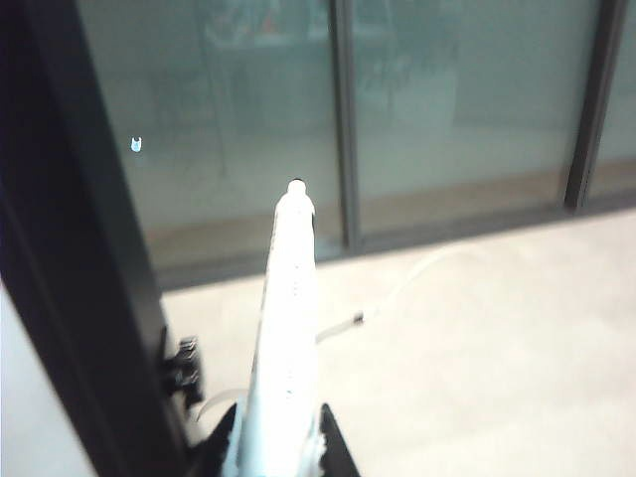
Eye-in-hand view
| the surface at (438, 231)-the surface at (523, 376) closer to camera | The surface at (523, 376) |
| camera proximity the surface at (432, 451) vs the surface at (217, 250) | The surface at (432, 451) |
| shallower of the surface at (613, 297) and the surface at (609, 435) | The surface at (609, 435) |
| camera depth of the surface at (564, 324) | 5.0 ft |
